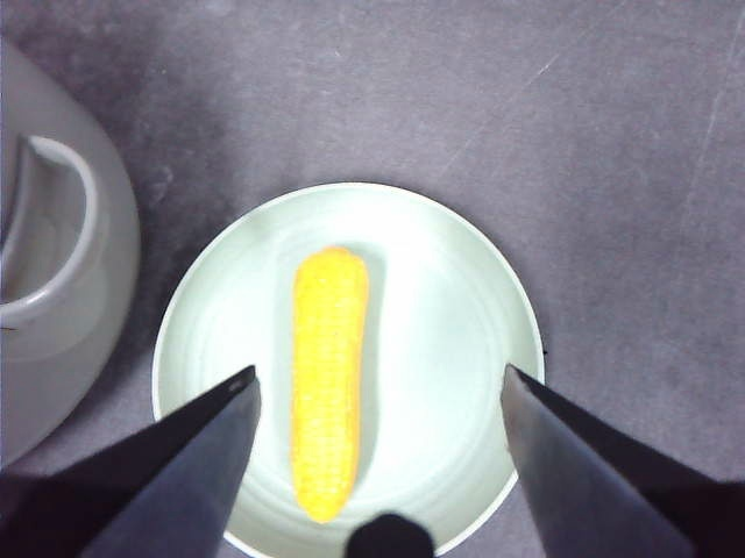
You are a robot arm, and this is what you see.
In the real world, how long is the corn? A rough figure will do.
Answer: 0.13 metres
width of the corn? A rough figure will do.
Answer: 0.03 metres
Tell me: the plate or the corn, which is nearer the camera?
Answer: the corn
